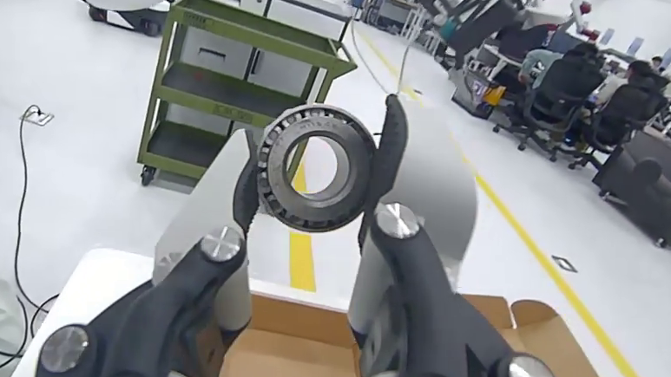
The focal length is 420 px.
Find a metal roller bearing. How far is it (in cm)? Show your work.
Location: (326, 211)
Edge pixels: (304, 231), (324, 106)
Size in the image = √((324 - 304)² + (231 - 106)²) = 127 px
True size ≈ 3.8 cm
Depth = focal length × true size / size in the image = 420 × 3.8 / 127 = 12.6 cm
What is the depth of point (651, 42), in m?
4.587
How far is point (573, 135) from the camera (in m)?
3.735
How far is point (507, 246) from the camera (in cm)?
216.4
